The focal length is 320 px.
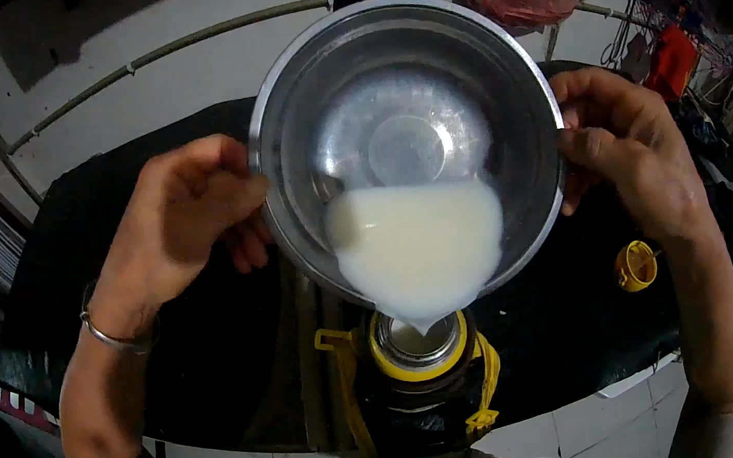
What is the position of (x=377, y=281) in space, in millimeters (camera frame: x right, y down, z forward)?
(6, 31, 190)

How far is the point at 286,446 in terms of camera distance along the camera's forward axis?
0.303 metres

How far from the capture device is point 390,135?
22.0cm

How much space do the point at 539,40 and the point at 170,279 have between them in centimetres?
103.4

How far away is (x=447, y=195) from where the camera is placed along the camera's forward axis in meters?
0.217

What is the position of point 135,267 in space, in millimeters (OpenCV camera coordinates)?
(-110, 18, 122)

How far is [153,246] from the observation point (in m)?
0.123

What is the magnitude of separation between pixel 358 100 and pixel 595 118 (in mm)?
160

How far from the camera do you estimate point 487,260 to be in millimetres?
190

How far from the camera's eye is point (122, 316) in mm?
130

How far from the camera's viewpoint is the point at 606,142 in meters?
0.125

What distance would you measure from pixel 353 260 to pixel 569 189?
0.143 metres

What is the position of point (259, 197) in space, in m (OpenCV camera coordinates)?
(-0.056, -0.017, 0.161)

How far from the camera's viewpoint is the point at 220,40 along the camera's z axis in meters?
0.617

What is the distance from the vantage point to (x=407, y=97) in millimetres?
212

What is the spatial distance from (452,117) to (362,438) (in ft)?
1.028
